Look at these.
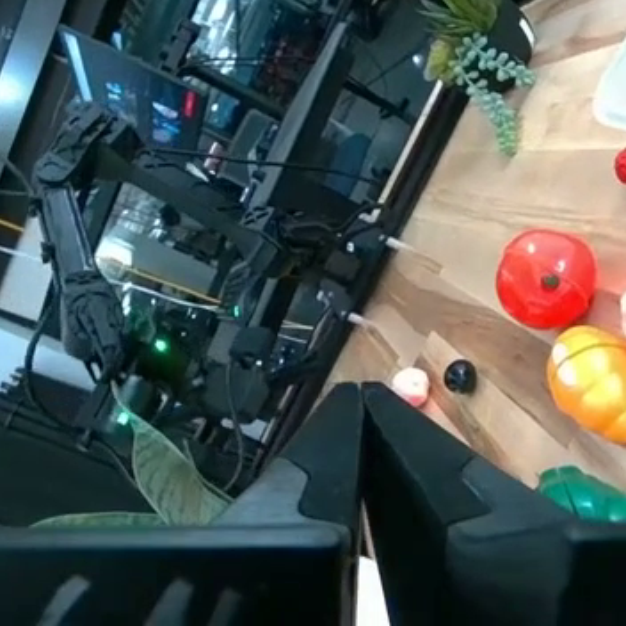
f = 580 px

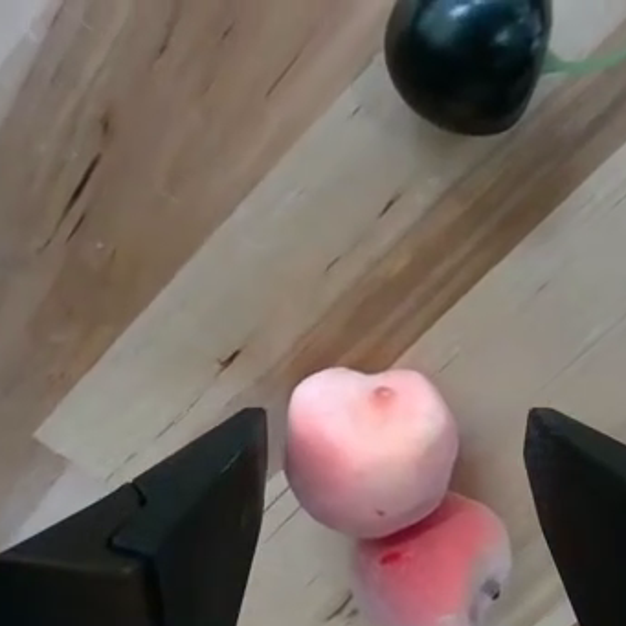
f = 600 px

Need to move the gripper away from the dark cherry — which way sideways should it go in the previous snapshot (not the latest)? left
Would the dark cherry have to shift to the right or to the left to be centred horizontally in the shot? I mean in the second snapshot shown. left
